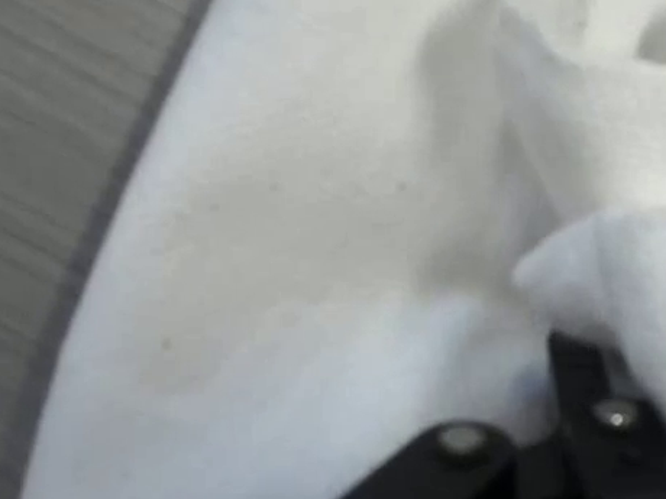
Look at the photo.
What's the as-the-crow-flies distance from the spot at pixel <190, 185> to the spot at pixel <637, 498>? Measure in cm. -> 9.7 cm
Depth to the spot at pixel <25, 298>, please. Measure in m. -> 0.192 m
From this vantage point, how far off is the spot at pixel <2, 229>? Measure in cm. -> 19.4 cm
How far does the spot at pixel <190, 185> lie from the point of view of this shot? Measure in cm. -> 17.6 cm
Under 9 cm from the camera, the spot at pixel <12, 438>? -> No
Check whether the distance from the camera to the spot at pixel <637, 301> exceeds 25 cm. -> No
